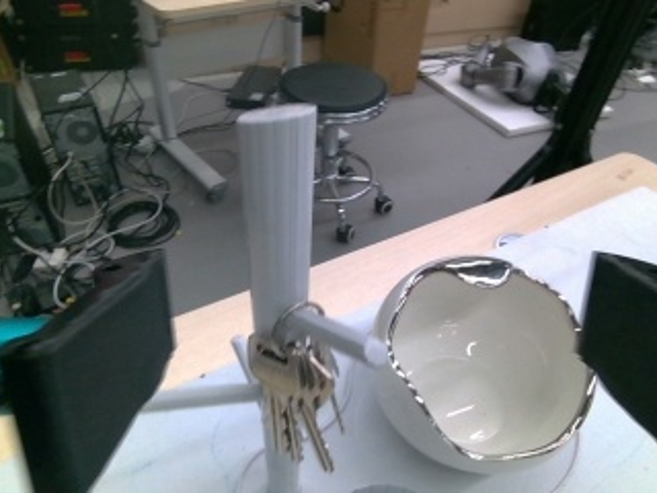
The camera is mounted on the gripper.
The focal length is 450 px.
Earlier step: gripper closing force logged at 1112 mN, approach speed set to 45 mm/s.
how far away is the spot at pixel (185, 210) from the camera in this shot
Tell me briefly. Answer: 154 cm.
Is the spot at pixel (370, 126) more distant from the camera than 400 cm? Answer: No.
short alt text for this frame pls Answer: Keys hanging on a grey stand beside a white bowl
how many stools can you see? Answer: There is one stool, in the background.
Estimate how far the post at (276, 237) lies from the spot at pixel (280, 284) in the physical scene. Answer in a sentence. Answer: It's about 2 cm.
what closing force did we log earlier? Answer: 1112 mN
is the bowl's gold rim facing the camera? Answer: The bowl's rim is silver, not gold.
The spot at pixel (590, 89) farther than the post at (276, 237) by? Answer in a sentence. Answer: The spot at pixel (590, 89) is 110 cm farther back.
